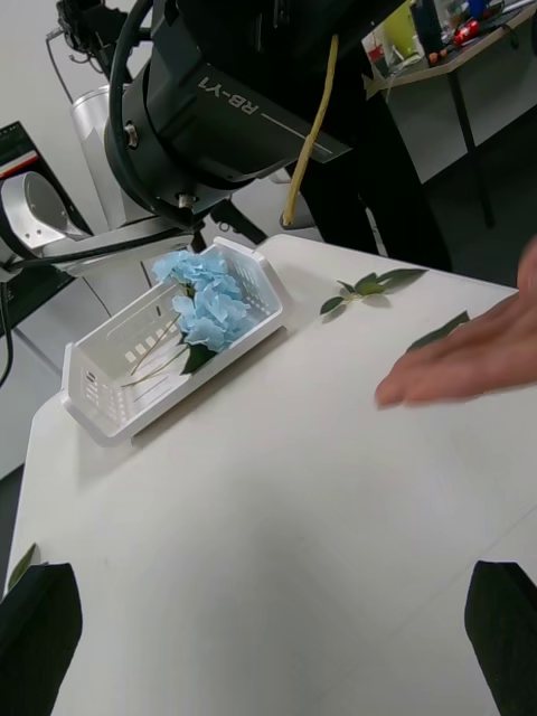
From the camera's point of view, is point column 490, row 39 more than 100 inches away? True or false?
False
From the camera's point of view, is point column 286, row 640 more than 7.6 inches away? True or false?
True
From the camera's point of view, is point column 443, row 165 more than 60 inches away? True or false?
True
